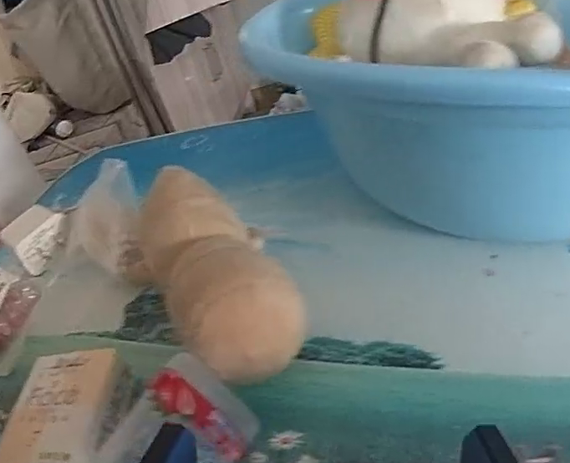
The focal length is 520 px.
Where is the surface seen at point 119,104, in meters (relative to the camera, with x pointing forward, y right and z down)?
(0.870, -0.297, -0.231)

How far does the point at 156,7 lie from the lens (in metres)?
0.94

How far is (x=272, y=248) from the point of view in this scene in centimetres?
25.0

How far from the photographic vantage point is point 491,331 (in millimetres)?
176

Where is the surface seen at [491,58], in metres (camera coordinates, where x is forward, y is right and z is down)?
(0.163, 0.070, -0.063)

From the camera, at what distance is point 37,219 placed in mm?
304

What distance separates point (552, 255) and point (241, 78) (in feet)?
4.79

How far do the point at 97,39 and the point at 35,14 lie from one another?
12.3cm

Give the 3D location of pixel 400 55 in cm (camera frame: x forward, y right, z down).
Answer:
(20.5, 4.7, -7.6)

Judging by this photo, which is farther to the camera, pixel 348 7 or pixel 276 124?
pixel 276 124

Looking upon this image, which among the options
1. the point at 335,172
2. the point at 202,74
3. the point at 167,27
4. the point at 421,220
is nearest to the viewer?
the point at 421,220

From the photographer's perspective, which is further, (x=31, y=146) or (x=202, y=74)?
(x=202, y=74)

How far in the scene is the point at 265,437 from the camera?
0.17 m

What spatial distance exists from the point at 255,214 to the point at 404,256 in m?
0.09

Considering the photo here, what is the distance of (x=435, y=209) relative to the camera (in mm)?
206

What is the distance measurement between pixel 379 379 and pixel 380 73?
0.10 m

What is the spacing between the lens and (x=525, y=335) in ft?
0.56

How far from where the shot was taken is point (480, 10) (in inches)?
7.68

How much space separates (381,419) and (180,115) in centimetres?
102.9

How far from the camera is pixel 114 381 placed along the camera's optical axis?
18.4 cm

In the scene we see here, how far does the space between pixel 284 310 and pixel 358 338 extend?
4.4cm

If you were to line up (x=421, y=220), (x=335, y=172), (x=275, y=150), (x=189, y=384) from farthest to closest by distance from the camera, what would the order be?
(x=275, y=150)
(x=335, y=172)
(x=421, y=220)
(x=189, y=384)

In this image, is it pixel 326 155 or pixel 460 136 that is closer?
pixel 460 136
